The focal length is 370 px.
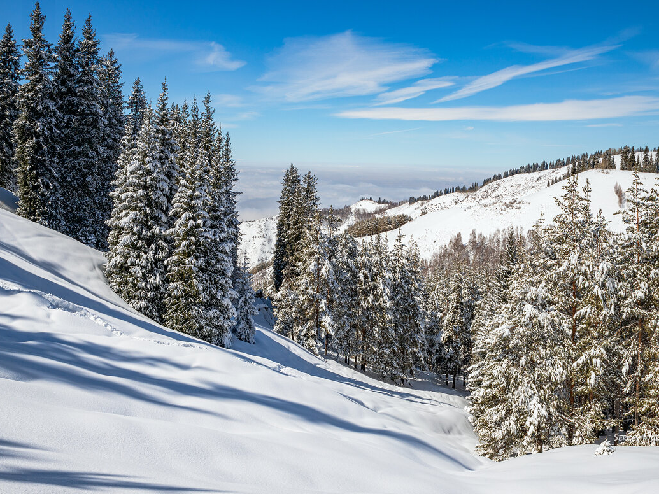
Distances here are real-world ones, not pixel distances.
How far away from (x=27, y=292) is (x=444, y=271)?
6112 centimetres

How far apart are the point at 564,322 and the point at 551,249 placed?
3.40 metres

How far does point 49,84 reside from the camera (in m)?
28.8

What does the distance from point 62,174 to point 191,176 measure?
558 inches

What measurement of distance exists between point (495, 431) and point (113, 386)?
1632 centimetres

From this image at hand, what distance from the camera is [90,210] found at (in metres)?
32.7

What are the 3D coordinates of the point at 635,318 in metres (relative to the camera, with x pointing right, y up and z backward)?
(13.29, -3.12, -15.51)

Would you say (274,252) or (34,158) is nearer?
(34,158)

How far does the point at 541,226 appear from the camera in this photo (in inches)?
707

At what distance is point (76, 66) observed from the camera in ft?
101

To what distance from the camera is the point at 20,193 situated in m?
28.5

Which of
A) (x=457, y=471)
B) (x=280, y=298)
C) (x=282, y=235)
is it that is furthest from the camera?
(x=282, y=235)

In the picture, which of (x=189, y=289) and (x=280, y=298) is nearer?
(x=189, y=289)

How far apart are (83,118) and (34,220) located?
362 inches

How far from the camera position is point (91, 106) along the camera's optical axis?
102ft

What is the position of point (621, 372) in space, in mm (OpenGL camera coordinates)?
(12650, -5416, -15452)

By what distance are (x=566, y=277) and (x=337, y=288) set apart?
18853 millimetres

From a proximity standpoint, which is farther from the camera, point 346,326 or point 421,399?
point 346,326

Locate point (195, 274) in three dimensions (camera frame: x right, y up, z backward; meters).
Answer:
(-8.27, -1.73, -23.15)

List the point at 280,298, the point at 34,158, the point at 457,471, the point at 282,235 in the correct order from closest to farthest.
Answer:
the point at 457,471 < the point at 34,158 < the point at 280,298 < the point at 282,235

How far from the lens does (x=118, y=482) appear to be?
434cm

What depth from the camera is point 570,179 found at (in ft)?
47.3

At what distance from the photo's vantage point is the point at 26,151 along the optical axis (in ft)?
91.6
